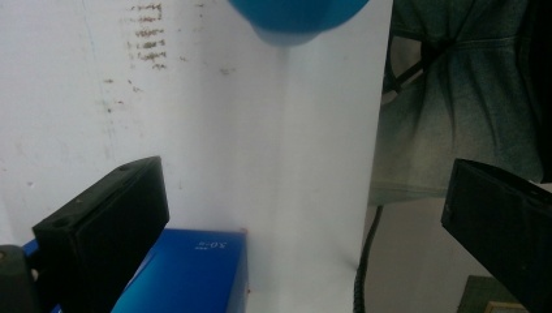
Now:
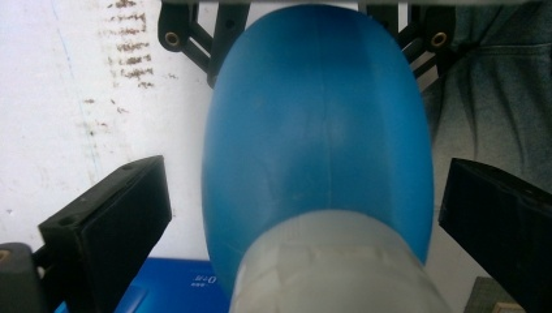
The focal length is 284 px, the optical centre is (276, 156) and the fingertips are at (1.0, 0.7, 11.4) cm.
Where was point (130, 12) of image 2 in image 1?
[149, 3]
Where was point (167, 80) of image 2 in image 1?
[178, 62]
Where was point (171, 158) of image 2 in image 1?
[179, 133]
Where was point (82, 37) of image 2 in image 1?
[105, 24]
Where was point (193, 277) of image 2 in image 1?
[196, 242]
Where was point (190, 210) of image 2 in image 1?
[195, 183]
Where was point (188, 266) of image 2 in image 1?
[192, 235]
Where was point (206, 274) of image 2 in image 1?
[208, 240]
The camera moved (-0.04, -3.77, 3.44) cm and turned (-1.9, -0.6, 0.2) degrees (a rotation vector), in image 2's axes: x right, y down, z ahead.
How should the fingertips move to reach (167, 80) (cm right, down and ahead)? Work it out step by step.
Same point in image 1: (178, 62)
Lens distortion: small
With the camera's turn undone = (178, 62) rotated by (1.9, 0.6, -0.2) degrees = (180, 52)
Parallax in y = 52 - 80 = -28 px
Pixels from centre = 52 - 156 = -104 px
Depth = (focal length · move down - pixels from centre · move ahead) / parallax = (284 · (-3.77) - (-104) · 3.44) / (-28) = (-1070.68 - (-357.76)) / (-28) = -712.92 / (-28) = 25.5 cm
Right of the camera = (x - centre x) · depth / focal length = (167 - 276) · 25.5 / 284 = -9.8 cm
Down from the camera = (y - centre y) · depth / focal length = (80 - 156) · 25.5 / 284 = -6.8 cm
From the fingertips = (right, down, depth) - fingertips = (-9.8, -6.8, 25.5) - (1.0, 0.7, 11.4) = (-10.8, -7.5, 14.1) cm
Between the fingers? no
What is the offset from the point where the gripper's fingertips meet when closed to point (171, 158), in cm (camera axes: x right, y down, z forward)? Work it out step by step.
Same point in image 1: (179, 133)
Lens distortion: small
With the camera's turn undone = (179, 133) rotated by (1.9, 0.6, -0.2) degrees = (182, 124)
Parallax in y = 124 - 158 = -34 px
Pixels from centre = 124 - 156 = -32 px
Depth = (focal length · move down - pixels from centre · move ahead) / parallax = (284 · (-3.77) - (-32) · 3.44) / (-34) = (-1070.68 - (-110.08)) / (-34) = -960.6 / (-34) = 28.3 cm
Right of the camera = (x - centre x) · depth / focal length = (171 - 276) · 28.3 / 284 = -10.5 cm
Down from the camera = (y - centre y) · depth / focal length = (158 - 156) · 28.3 / 284 = 0.2 cm
From the fingertips = (right, down, depth) - fingertips = (-10.5, 0.2, 28.3) - (1.0, 0.7, 11.4) = (-11.5, -0.5, 16.9) cm
Between the fingers? no
